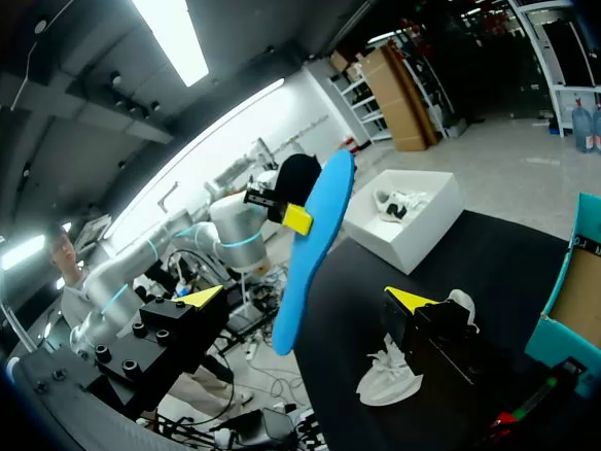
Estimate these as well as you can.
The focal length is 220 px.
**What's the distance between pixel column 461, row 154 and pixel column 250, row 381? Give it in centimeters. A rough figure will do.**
331 centimeters

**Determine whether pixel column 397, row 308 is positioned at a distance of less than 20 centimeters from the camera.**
yep

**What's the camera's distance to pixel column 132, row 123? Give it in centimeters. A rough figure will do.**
224 centimeters

